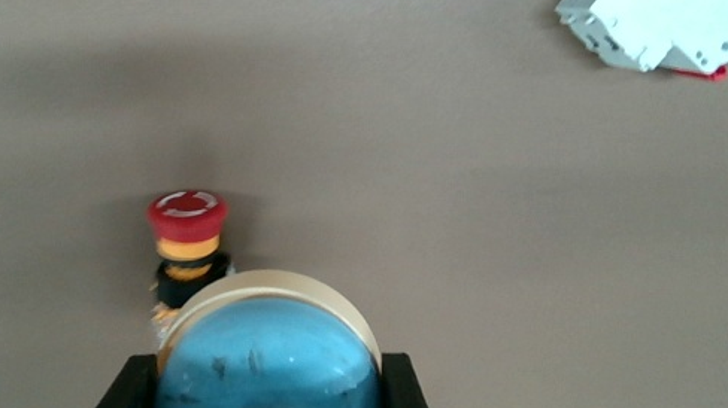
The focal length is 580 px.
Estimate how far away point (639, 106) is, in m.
0.298
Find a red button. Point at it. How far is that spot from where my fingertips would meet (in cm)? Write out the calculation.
Where the fingertips would meet: at (268, 378), depth ≈ 16.4 cm
Red button: at (185, 218), depth ≈ 27.4 cm
Forward = object depth - fingertip depth = 27.4 - 16.4 = 11.0 cm
Right of the fingertips ≈ -4.6 cm
Down from the fingertips ≈ -3.7 cm
Straight-line distance = sqrt(forward^2 + right^2 + down^2) = sqrt(11.0^2 + (-4.6)^2 + (-3.7)^2) = 12.5 cm
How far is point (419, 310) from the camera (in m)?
0.324
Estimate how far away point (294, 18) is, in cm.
28.0
